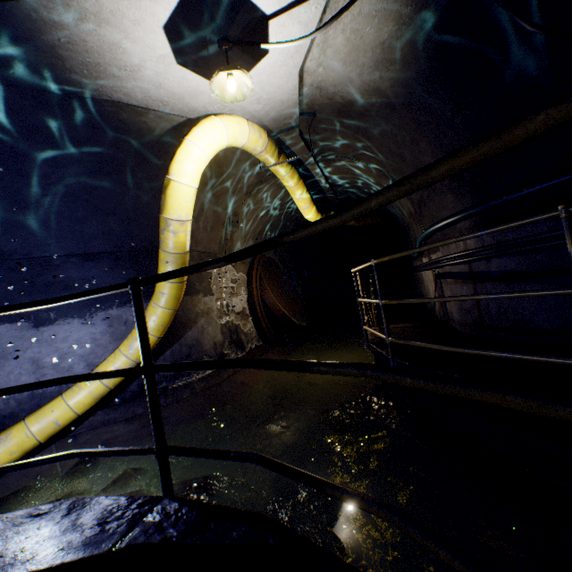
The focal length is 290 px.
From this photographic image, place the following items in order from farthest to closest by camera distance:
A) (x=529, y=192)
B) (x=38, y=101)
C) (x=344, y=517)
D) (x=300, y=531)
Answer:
(x=38, y=101)
(x=529, y=192)
(x=344, y=517)
(x=300, y=531)

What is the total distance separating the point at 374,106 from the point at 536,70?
183cm

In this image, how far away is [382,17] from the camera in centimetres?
295

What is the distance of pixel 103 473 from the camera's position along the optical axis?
12.1 feet

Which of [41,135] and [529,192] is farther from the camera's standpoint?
[41,135]

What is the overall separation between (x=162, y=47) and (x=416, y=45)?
2.67 metres

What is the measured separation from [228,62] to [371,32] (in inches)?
62.6

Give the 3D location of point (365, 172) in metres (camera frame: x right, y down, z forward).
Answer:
(1.79, -2.56, 6.48)

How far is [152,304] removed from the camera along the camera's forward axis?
4434mm

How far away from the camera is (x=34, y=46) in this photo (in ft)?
8.92

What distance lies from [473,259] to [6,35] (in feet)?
17.7

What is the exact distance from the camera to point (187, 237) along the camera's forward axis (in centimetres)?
416

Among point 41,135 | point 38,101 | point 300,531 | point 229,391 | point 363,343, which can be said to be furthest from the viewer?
point 363,343

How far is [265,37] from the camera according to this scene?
10.0 ft

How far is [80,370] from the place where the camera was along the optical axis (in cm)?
455

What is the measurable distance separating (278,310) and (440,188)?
5105 millimetres

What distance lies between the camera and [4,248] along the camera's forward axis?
417 centimetres

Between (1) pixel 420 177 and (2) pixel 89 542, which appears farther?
(2) pixel 89 542

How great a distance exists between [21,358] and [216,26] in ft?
16.7

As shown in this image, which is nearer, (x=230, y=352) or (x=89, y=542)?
(x=89, y=542)

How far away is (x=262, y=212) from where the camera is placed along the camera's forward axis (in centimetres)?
789

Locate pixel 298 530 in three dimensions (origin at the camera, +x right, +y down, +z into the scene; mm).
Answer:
(100, 1893, 2215)

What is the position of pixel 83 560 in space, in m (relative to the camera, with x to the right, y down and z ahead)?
(-0.90, 1.22, 1.26)
